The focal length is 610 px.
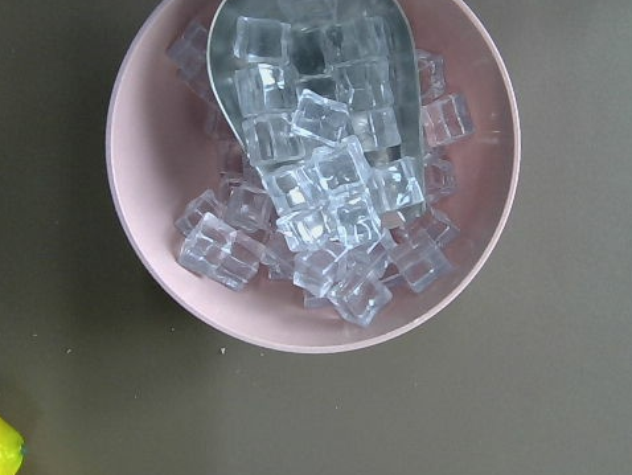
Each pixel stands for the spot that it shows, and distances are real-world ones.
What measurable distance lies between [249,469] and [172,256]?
0.173 m

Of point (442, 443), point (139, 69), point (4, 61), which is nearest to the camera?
point (139, 69)

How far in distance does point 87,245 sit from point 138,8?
152 mm

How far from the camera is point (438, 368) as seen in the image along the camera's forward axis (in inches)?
16.06

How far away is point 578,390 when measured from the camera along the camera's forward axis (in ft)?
1.349

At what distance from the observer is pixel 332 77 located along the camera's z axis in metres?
0.301

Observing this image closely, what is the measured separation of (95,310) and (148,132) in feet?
0.459

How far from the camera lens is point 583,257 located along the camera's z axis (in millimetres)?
400

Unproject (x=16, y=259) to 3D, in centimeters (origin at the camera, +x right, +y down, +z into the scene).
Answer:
(-19.1, 1.4, 39.7)

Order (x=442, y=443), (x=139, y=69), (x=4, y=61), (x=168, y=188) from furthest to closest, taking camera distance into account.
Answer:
(x=442, y=443), (x=4, y=61), (x=168, y=188), (x=139, y=69)

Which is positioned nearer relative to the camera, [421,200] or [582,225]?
[421,200]

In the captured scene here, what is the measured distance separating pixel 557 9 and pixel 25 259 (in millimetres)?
375

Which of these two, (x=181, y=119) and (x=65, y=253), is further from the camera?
(x=65, y=253)

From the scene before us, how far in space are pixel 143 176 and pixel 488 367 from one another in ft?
0.828

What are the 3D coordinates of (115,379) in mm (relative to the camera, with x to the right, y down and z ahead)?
(-131, 92, 407)

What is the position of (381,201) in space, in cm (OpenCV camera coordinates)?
(3.2, -1.8, 30.2)

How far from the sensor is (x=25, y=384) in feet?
1.334

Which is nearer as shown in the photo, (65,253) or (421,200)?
(421,200)

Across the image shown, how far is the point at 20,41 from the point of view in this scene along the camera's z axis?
38.0 centimetres

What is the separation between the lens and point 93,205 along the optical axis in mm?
394

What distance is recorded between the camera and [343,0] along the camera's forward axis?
0.938ft

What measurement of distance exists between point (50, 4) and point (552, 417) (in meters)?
0.420

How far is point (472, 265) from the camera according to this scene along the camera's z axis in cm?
30.2
